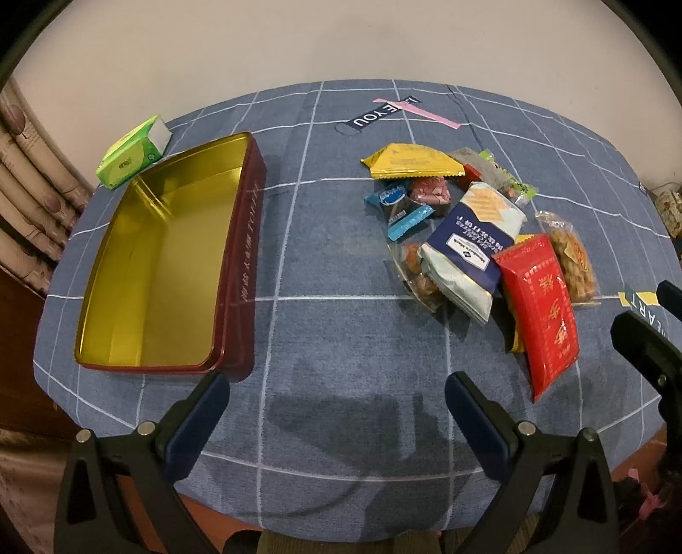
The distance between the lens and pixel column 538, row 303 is 0.134 meters.
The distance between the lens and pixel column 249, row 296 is 0.185 meters.
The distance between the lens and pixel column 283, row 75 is 0.353 meters.
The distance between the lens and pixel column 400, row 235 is 0.194 meters.
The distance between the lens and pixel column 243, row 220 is 0.185 meters.
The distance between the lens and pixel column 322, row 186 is 0.240 meters.
